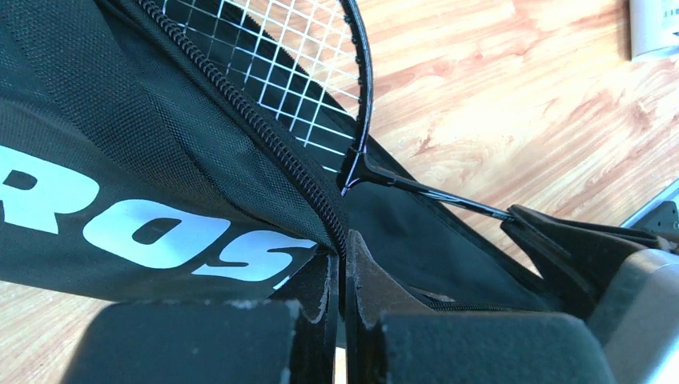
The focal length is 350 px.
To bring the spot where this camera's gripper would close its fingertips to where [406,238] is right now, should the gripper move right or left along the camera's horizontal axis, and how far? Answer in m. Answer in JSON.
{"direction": "right", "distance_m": 0.052}

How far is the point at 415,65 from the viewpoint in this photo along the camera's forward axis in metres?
0.305

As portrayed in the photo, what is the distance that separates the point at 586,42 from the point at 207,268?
47.2 cm

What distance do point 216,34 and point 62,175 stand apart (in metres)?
0.124

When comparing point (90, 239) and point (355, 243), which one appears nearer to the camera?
point (355, 243)

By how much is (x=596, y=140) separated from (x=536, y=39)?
0.491 feet

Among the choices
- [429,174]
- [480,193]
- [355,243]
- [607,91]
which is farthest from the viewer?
[607,91]

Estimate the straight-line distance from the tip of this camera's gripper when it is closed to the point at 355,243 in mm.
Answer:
26

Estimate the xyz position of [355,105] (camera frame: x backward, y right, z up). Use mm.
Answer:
(-281, 8, 74)

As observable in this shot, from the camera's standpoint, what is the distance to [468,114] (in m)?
0.331

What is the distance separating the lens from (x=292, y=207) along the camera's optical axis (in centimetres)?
11.6

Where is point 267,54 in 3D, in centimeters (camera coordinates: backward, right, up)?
(-23.9, -5.4, 9.8)

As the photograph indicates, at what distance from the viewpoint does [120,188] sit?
193 millimetres

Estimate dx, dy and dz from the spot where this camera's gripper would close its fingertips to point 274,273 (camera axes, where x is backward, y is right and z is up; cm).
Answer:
(-9.2, -4.8, -3.7)

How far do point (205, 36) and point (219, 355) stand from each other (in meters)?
0.239

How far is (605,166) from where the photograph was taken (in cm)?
42.4

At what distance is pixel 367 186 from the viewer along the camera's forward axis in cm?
27.6

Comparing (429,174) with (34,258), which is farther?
(429,174)

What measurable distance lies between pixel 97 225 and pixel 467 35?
33.6cm

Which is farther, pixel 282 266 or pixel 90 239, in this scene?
pixel 282 266

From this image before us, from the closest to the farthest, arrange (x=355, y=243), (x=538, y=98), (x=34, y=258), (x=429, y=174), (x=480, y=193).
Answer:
(x=355, y=243), (x=34, y=258), (x=429, y=174), (x=480, y=193), (x=538, y=98)

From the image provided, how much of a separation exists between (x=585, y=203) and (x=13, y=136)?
51.2 cm

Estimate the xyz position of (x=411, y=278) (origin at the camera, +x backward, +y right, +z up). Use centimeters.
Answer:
(-29.2, 5.6, -7.0)

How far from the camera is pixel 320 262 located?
0.343ft

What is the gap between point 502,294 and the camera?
293mm

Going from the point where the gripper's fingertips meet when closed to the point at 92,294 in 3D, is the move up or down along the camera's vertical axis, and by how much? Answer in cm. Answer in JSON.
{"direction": "down", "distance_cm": 4.4}

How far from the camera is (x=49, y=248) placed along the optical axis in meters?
0.193
